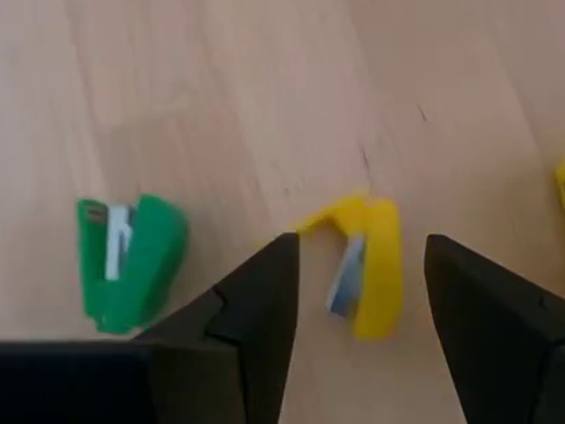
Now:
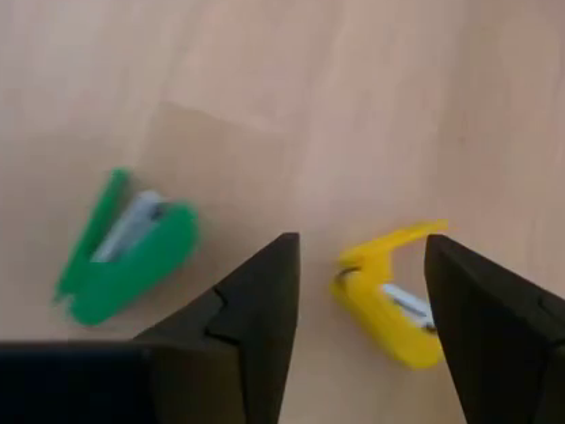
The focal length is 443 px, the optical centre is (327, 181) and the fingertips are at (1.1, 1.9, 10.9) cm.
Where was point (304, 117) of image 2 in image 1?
[220, 78]
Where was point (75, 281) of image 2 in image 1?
[97, 302]
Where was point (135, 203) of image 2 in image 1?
[112, 219]
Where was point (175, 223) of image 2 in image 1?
[155, 217]
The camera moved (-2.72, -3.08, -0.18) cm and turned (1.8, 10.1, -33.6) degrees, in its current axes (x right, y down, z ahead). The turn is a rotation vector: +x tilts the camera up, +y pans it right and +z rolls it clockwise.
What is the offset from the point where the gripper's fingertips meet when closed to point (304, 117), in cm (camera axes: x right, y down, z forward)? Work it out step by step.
Match in image 1: (220, 78)
Lens distortion: small
With the camera's turn undone = (220, 78) rotated by (-1.8, -10.1, 33.6) degrees = (215, 21)
Shift in y = 21 - 117 = -96 px
Pixels from centre = 21 - 181 = -160 px
Depth = (focal length × move down - pixels from centre × move ahead) / shift = (443 × (-3.08) - (-160) × (-0.18)) / (-96) = (-1364.44 - 28.8) / (-96) = -1393.24 / (-96) = 14.5 cm
Right of the camera = (x - centre x) × depth / focal length = (304 - 327) × 14.5 / 443 = -0.8 cm
Down from the camera = (y - centre y) × depth / focal length = (117 - 181) × 14.5 / 443 = -2.1 cm
Offset = (right, down, depth) - fingertips = (-0.8, -2.1, 14.5) - (1.1, 1.9, 10.9) = (-1.9, -4.0, 3.6) cm
Is that point where the fingertips would close? no
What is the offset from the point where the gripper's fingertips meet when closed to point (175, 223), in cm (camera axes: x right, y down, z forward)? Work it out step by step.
Match in image 1: (155, 217)
Lens distortion: small
With the camera's turn undone = (155, 217) rotated by (-1.8, -10.1, 33.6) degrees = (68, 100)
Shift in y = 100 - 223 = -123 px
Pixels from centre = 100 - 181 = -81 px
Depth = (focal length × move down - pixels from centre × move ahead) / shift = (443 × (-3.08) - (-81) × (-0.18)) / (-123) = (-1364.44 - 14.58) / (-123) = -1379.02 / (-123) = 11.2 cm
Right of the camera = (x - centre x) × depth / focal length = (175 - 327) × 11.2 / 443 = -3.8 cm
Down from the camera = (y - centre y) × depth / focal length = (223 - 181) × 11.2 / 443 = 1.1 cm
Offset = (right, down, depth) - fingertips = (-3.8, 1.1, 11.2) - (1.1, 1.9, 10.9) = (-4.9, -0.8, 0.3) cm
Is that point where the fingertips would close? maybe
